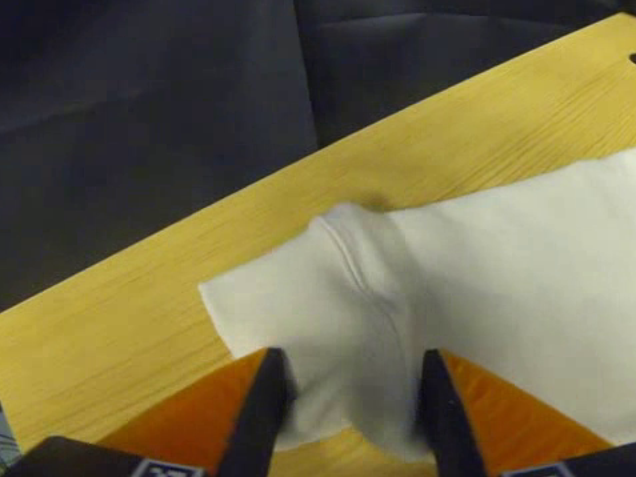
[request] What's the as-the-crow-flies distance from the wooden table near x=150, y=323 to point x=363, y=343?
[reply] My estimate is 10.2 cm.
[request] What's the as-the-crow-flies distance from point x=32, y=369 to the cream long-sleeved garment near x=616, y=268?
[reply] My estimate is 29.4 cm.
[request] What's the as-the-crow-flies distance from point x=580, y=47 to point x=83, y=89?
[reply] My estimate is 57.9 cm.
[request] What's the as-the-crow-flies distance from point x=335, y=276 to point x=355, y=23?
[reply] My estimate is 47.8 cm.
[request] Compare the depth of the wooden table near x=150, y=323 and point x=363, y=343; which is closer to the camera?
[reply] Looks like point x=363, y=343.
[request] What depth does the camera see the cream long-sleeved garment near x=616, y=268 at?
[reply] Around 16.5 cm.
